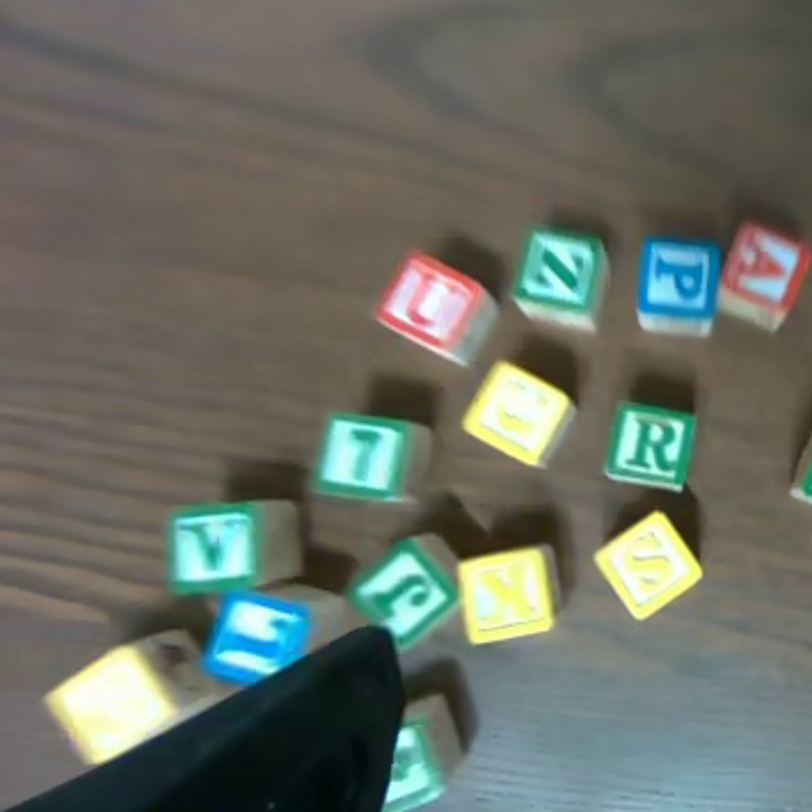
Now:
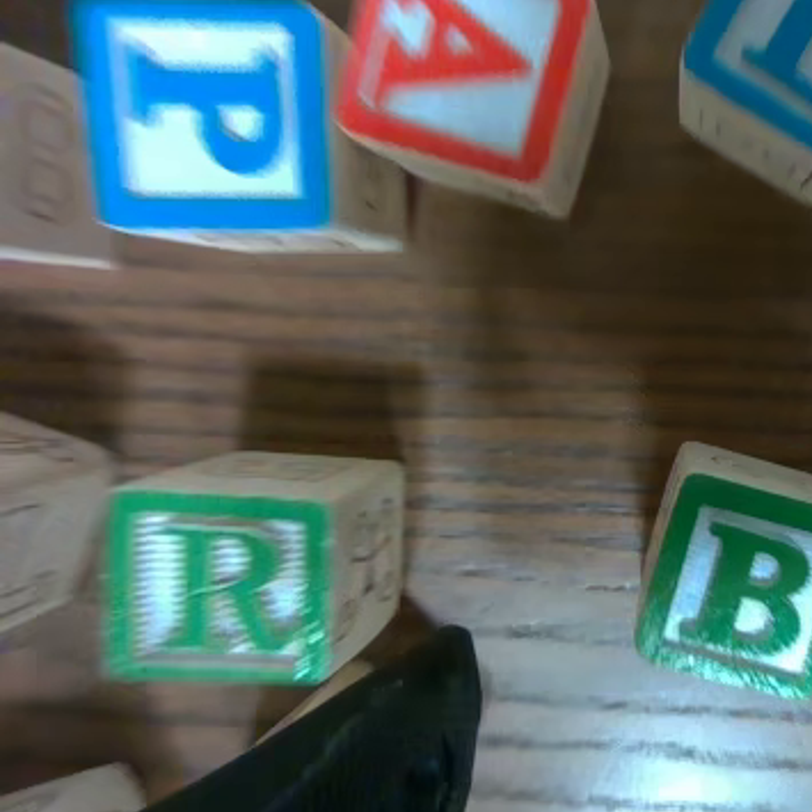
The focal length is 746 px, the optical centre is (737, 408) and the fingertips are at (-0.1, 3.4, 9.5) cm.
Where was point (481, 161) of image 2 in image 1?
[766, 303]
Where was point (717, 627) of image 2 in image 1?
out of view
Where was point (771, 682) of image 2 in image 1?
out of view
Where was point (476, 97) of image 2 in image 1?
[767, 282]
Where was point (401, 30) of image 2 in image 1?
[745, 259]
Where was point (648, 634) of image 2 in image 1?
[806, 486]
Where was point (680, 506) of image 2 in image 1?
out of view
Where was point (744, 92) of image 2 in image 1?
out of view
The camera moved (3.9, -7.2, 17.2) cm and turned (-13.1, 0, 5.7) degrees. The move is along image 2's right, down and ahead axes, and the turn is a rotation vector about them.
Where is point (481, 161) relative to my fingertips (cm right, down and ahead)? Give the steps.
Same point in image 1: (766, 303)
Lens distortion: small
With the camera's turn undone = (766, 303) rotated by (13.1, 0, -5.7) degrees = (748, 118)
Parallax in x = 748 − 481 = 267 px
Pixels from centre = 748 − 737 = 11 px
Depth = (focal length × move right − pixels from centre × move ahead) ÷ parallax = (746 × 3.9 − 11 × 17.2) ÷ 267 = (2909.4 − 189.2) ÷ 267 = 2720.2 ÷ 267 = 10.2 cm
Right of the camera = (x − centre x) × depth ÷ focal length = (481 − 737) × 10.2 ÷ 746 = -3.5 cm
Down from the camera = (y − centre y) × depth ÷ focal length = (161 − 408) × 10.2 ÷ 746 = -3.4 cm
From the fingertips = (right, down, depth) − fingertips = (-3.5, -3.4, 10.2) − (-0.1, 3.4, 9.5) = (-3.4, -6.8, 0.7) cm
Between the fingers? no
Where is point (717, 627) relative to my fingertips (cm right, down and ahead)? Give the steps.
Same point in image 1: out of view, so can't triangulate
Depth by eye ≈ 11.2 cm
Right of the camera = (x − centre x) × depth ÷ focal length = (717 − 737) × 11.2 ÷ 746 = -0.3 cm
Down from the camera = (y − centre y) × depth ÷ focal length = (627 − 408) × 11.2 ÷ 746 = 3.3 cm
From the fingertips = (right, down, depth) − fingertips = (-0.3, 3.3, 11.2) − (-0.1, 3.4, 9.5) = (-0.2, -0.1, 1.7) cm
Between the fingers? no
